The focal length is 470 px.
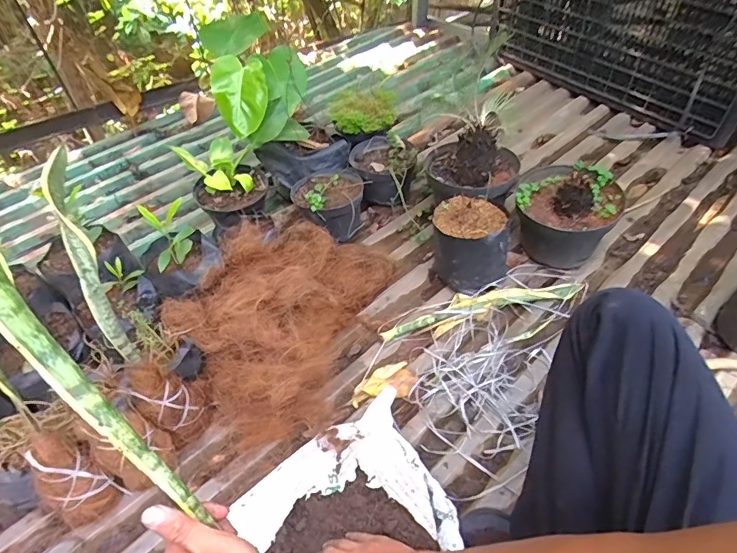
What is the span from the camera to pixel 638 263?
3.401 feet

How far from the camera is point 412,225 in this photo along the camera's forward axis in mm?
1122

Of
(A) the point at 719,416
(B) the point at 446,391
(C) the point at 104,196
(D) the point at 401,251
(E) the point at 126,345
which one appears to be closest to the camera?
(A) the point at 719,416

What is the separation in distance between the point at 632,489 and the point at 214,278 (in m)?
0.761

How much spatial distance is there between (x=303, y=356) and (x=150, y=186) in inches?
31.46

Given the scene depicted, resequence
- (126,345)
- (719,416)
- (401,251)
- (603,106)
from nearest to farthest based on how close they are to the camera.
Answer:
(719,416), (126,345), (401,251), (603,106)

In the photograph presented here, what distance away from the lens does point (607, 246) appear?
1.078 metres

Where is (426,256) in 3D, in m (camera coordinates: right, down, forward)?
(0.134, -0.047, 1.071)

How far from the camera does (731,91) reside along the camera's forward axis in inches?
48.38

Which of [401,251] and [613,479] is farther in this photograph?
[401,251]

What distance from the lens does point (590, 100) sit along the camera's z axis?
1509 mm

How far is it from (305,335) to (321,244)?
218 millimetres

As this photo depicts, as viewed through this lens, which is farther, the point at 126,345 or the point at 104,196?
the point at 104,196

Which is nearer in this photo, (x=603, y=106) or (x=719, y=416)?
(x=719, y=416)

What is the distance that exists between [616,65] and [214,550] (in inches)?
66.27

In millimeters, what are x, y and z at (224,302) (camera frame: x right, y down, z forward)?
(-279, 50, 900)

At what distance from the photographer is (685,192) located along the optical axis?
1.177 metres

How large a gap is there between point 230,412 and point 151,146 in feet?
3.404

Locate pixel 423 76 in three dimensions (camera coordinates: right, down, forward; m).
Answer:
(0.205, -0.744, 1.731)

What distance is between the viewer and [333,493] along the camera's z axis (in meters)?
0.700

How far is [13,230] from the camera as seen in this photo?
1.273m

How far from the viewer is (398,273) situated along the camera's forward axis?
3.556 ft

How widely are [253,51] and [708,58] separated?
1259 mm
